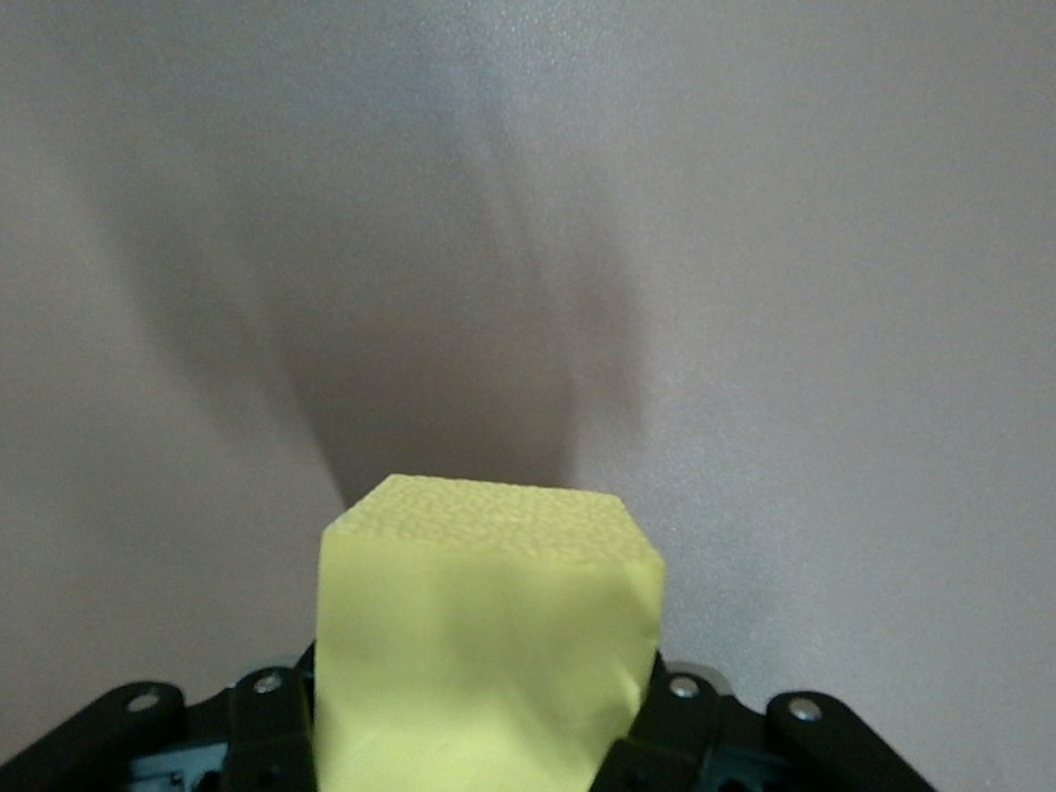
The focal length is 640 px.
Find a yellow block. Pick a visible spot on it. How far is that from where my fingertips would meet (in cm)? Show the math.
Where the fingertips would meet: pixel (493, 644), depth ≈ 16.4 cm
Yellow block: pixel (489, 631), depth ≈ 11.1 cm
Forward = object depth − fingertip depth = 11.1 − 16.4 = -5.3 cm
Right of the fingertips ≈ 0.3 cm
Down from the fingertips ≈ -2.2 cm
Distance = √(forward² + right² + down²) = √((-5.3)² + 0.3² + (-2.2)²) = 5.7 cm
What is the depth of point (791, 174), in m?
0.175
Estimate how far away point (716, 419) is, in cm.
19.3
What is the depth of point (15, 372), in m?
0.196
